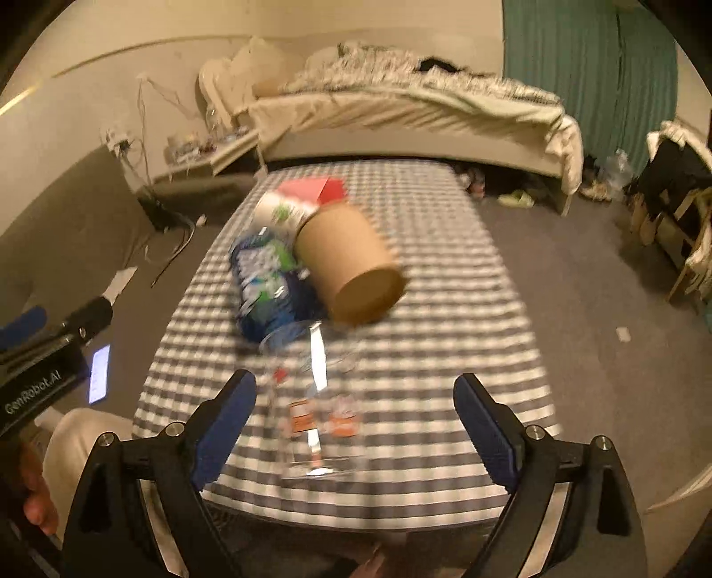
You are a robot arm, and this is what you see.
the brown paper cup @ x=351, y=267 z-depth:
21.0 cm.
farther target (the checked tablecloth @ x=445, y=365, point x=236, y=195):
Point x=236, y=195.
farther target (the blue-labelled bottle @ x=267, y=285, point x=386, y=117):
Point x=386, y=117.
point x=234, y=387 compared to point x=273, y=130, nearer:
Point x=234, y=387.
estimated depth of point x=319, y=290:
23.4 cm.
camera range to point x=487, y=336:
23.5 cm.
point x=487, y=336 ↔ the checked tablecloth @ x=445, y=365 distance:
5.3 cm.
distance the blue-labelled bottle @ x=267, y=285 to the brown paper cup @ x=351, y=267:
6.8 cm.
